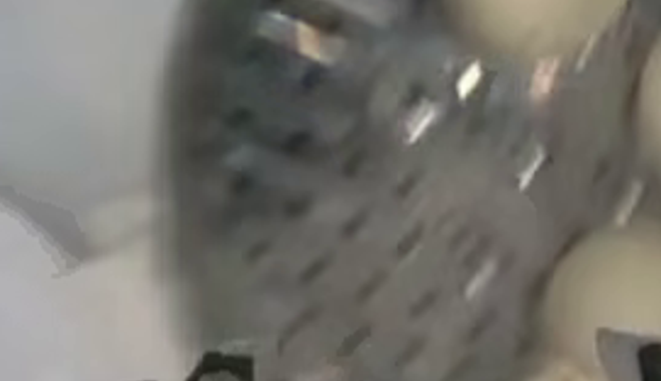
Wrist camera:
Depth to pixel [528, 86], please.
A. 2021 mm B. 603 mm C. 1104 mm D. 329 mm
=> D
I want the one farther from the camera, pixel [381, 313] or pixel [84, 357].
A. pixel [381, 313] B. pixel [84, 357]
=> B
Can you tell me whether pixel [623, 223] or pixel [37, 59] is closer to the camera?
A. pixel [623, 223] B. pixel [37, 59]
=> A
